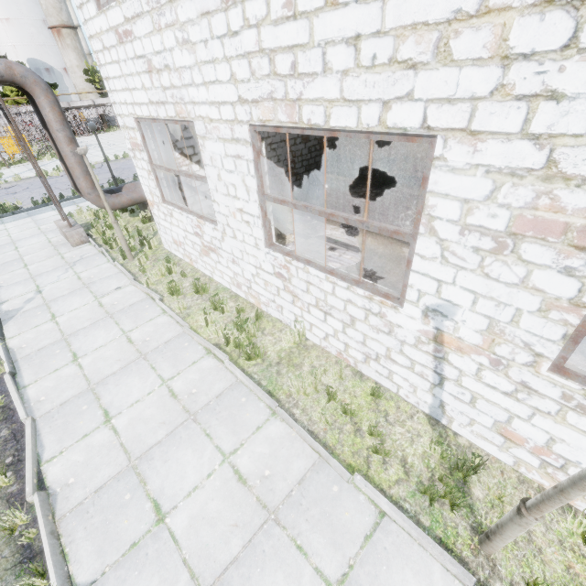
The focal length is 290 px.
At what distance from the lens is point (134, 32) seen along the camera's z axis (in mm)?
5438

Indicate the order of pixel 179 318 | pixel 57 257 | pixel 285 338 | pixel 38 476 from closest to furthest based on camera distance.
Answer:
pixel 38 476
pixel 285 338
pixel 179 318
pixel 57 257

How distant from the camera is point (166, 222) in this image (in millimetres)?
8875

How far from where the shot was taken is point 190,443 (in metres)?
4.53

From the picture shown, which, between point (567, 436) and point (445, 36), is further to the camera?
point (567, 436)

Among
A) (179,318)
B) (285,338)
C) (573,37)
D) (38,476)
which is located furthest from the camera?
(179,318)

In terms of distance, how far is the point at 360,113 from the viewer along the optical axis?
3178mm

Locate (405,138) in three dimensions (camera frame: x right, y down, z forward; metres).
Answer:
(1.15, -1.59, 3.02)

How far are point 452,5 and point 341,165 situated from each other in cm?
1230

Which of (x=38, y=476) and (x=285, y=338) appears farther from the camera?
(x=285, y=338)

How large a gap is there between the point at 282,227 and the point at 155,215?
403 centimetres

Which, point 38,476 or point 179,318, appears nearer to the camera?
point 38,476

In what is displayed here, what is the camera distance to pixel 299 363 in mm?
5641

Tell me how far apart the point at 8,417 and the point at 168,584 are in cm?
417

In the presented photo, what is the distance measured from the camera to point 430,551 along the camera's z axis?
3.30 meters

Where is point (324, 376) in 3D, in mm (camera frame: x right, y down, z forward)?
(578, 1534, 5363)

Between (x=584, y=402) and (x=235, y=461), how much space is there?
4.22m

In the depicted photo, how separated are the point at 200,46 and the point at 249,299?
4846mm

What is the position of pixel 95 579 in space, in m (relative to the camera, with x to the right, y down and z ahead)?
(-2.25, 3.27, 3.35)

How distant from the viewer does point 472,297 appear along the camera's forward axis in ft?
10.7

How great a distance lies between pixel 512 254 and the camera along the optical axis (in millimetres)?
2785

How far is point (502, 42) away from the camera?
2186 millimetres

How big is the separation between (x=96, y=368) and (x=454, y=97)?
708 centimetres
